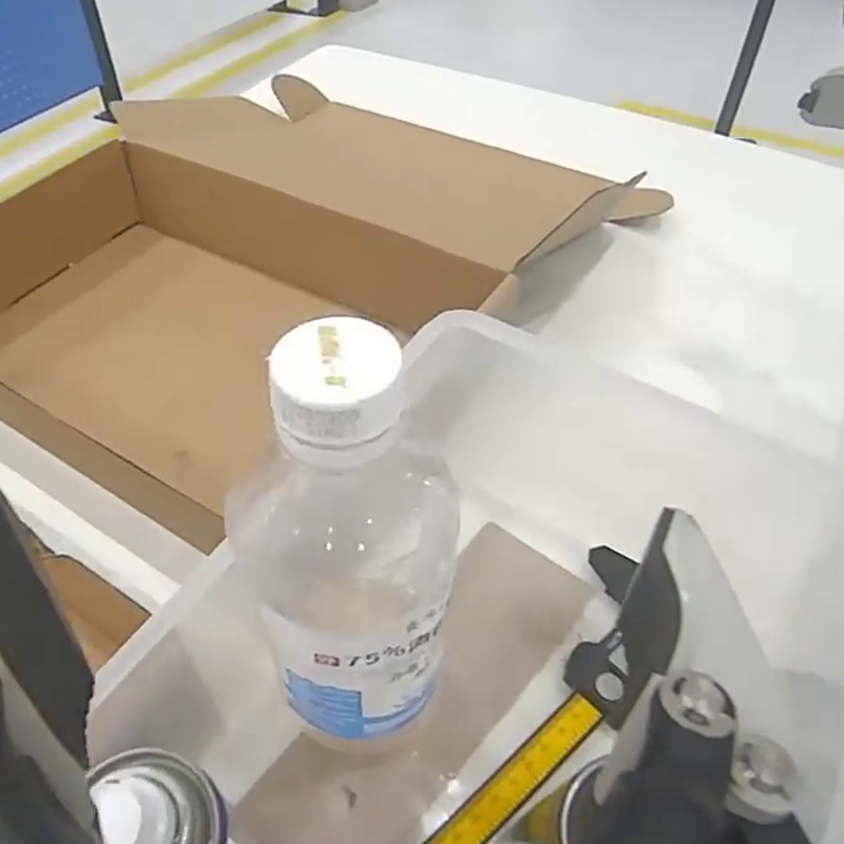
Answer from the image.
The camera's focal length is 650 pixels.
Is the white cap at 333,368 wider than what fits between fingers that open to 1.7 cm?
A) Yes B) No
A
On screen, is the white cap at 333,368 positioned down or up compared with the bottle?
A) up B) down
A
